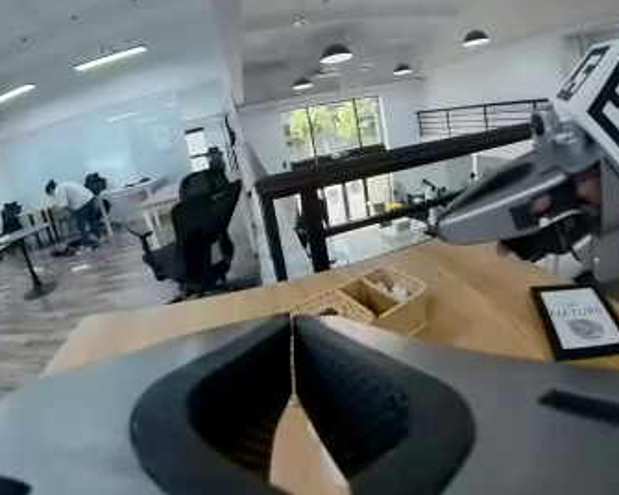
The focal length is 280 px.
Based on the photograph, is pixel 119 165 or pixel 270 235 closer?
pixel 270 235

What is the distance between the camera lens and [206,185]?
1496 millimetres

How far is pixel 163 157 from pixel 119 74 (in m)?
2.092

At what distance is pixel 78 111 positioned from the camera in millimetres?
4061

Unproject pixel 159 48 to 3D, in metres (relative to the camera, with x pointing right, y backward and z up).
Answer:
(-2.987, -4.104, 3.794)

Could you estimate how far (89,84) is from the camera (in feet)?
13.186

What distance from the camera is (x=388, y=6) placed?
4464 millimetres

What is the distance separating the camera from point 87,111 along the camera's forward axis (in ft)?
13.600

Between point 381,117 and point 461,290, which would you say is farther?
point 381,117

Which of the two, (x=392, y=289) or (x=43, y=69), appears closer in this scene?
(x=392, y=289)

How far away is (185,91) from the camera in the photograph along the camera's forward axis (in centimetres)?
458.2

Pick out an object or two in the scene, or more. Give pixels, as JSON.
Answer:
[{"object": "basket", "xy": [364, 298]}]

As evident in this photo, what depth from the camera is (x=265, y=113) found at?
6.722 metres

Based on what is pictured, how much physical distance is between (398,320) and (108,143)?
614.6 centimetres

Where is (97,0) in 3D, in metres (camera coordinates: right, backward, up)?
(-3.129, -2.334, 3.394)

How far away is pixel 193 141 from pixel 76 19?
3118mm

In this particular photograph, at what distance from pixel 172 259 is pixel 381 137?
7251 mm

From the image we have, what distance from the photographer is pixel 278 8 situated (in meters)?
3.852
